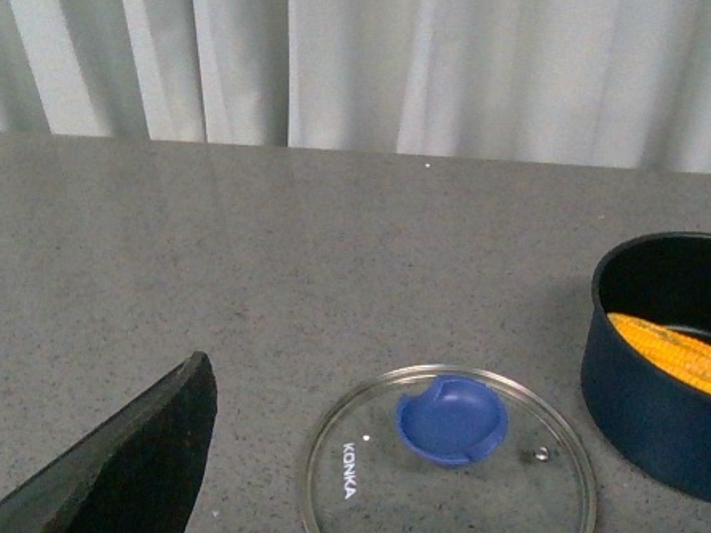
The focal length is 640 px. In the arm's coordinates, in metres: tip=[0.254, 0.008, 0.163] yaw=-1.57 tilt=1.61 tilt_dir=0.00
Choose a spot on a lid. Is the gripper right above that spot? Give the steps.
Lid: at (448, 493)
Spot straight below the gripper: below the image
Gap right in the image ≈ 0.022 m
Gap up in the image ≈ 0.168 m
Image right, in the arm's axes = (cos(yaw), sin(yaw)) = (cos(-1.57), sin(-1.57)) = (0.001, -1.000)
Image up, in the arm's axes = (-sin(yaw), cos(yaw)) = (1.000, 0.001)
Move = gap right × image right + gap up × image up = 0.022 × (0.001, -1.000) + 0.168 × (1.000, 0.001) = (0.168, -0.022) m
Goal = tip + move = (0.254, 0.008) + (0.168, -0.022) = (0.422, -0.014) m
Distance to move = √(0.168² + (-0.022)²) = 0.169 m
Lined up (within 0.02 m)? 0.169 ≥ 0.02, so no
